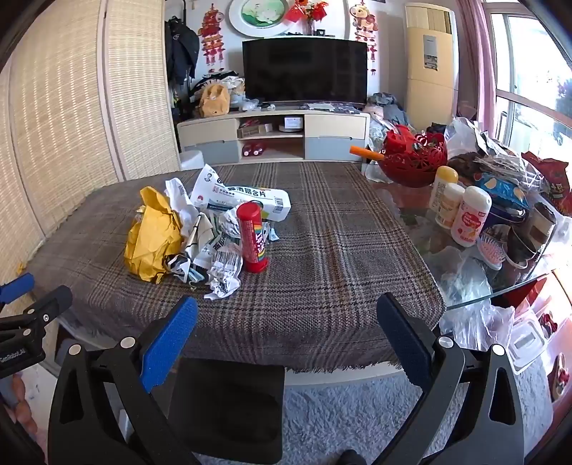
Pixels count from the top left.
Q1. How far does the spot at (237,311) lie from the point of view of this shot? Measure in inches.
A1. 9.6 inches

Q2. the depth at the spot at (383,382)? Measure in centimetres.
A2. 45.9 centimetres

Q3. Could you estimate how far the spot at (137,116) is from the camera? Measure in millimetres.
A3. 774 millimetres

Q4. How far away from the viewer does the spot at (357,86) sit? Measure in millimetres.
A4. 1543 millimetres

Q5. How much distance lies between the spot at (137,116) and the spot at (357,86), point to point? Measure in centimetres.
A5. 172.6 centimetres

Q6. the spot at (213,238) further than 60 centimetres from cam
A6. no

